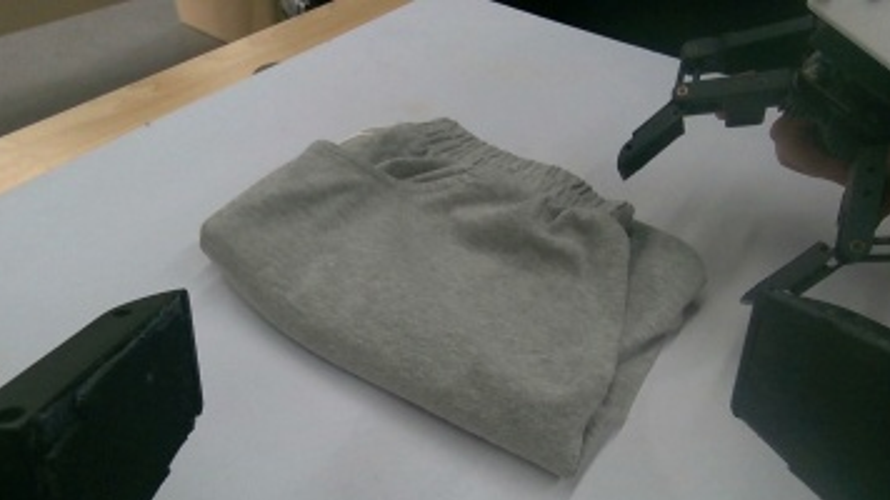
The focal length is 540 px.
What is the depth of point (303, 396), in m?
0.257
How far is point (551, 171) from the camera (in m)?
0.338
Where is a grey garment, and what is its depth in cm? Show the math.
Position in the image: (428, 253)
Edges: (268, 175), (648, 365)
Size in pixels = √((648 − 268)² + (365 − 175)²) = 425 px
Actual size ≈ 22.3 cm
Depth = focal length × actual size ÷ size in pixels = 540 × 22.3 ÷ 425 = 28.3 cm
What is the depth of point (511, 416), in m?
0.226
